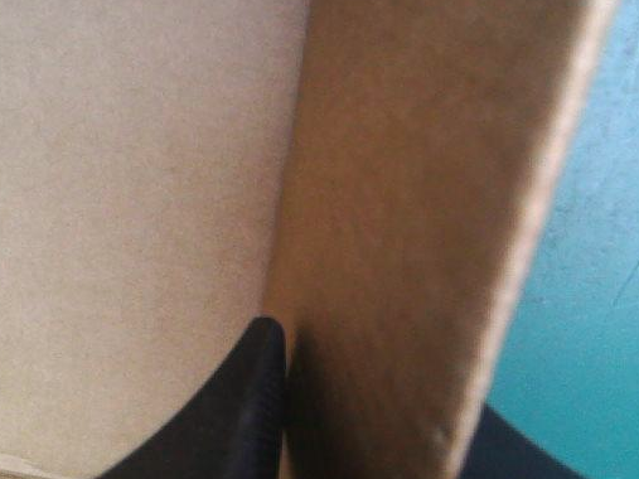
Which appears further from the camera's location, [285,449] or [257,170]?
[257,170]

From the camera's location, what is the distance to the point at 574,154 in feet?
0.510

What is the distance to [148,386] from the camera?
183 mm

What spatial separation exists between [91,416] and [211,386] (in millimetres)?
111

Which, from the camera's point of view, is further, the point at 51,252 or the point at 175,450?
the point at 51,252

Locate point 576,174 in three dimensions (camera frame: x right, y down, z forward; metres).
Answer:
(0.065, -0.016, 0.157)

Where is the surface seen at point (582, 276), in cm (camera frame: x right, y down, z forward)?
(7.0, 1.0, 16.7)

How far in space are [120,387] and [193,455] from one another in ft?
0.383

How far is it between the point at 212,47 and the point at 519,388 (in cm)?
12.5

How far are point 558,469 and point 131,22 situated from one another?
5.15 inches

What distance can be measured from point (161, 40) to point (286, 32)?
31mm

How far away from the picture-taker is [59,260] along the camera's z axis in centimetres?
17.1

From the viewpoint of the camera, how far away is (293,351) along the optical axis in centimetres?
12.7

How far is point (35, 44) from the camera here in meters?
0.151

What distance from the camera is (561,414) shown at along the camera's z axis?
181 millimetres

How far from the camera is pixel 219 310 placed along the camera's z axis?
174 mm

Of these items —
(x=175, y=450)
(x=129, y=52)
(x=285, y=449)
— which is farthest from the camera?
(x=129, y=52)

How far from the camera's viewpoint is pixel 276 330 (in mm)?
112

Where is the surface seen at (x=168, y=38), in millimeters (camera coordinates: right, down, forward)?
(-37, -49, 149)

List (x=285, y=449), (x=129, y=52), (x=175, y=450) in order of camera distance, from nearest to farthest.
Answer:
1. (x=175, y=450)
2. (x=285, y=449)
3. (x=129, y=52)

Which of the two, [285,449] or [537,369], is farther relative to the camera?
[537,369]

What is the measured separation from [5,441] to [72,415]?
0.077 ft

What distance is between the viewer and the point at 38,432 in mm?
190
